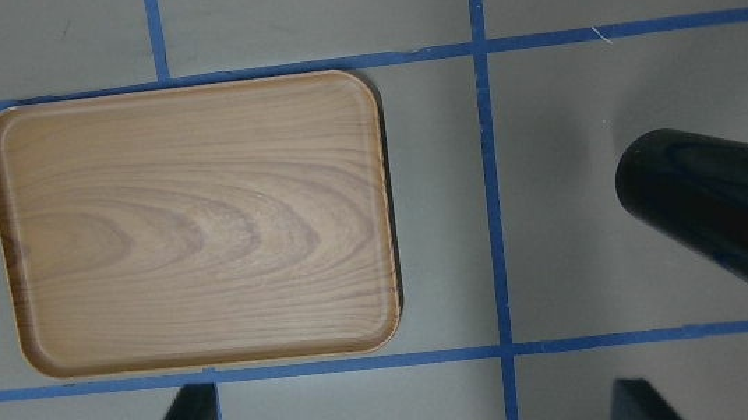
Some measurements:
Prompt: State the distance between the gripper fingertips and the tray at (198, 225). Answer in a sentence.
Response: Distance from the claw tips to the tray is estimated at 0.382 meters.

